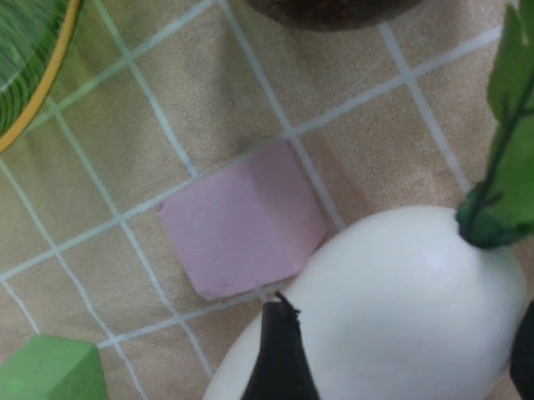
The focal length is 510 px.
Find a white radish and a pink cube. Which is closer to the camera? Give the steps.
White radish: pixel (409, 269), depth ≈ 11.9 cm
Pink cube: pixel (243, 222), depth ≈ 14.4 cm
Comparison: 11.9 < 14.4
Closer to the camera: white radish
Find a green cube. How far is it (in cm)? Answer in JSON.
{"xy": [49, 373], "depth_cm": 22.8}
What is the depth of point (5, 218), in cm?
24.3
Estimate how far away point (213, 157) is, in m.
0.18
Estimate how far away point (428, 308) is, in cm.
11.5
